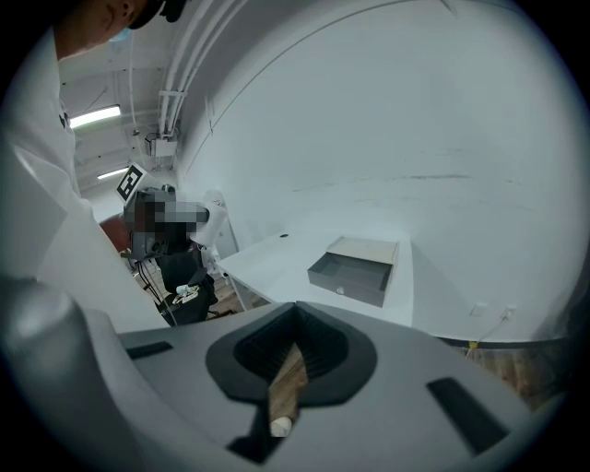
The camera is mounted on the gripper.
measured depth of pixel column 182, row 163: 2414 mm.
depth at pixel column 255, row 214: 1218 mm.
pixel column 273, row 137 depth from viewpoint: 823 mm.
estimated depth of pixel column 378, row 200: 588 mm.
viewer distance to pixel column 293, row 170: 819 mm.
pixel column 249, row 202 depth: 1222 mm.
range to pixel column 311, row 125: 647 mm.
